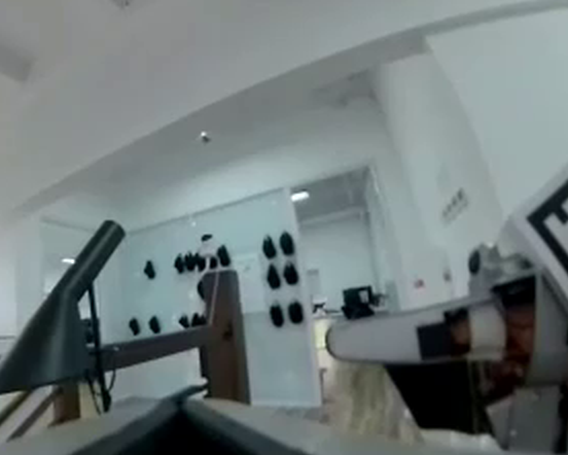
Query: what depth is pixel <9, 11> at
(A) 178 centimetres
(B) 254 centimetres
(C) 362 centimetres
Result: (A)
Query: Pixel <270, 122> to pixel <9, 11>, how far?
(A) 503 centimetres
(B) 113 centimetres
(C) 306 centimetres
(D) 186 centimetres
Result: (C)
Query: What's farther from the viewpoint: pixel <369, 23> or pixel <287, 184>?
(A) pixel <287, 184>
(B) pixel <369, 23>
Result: (A)
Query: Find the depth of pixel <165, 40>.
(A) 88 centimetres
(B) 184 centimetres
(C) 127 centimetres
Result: (B)
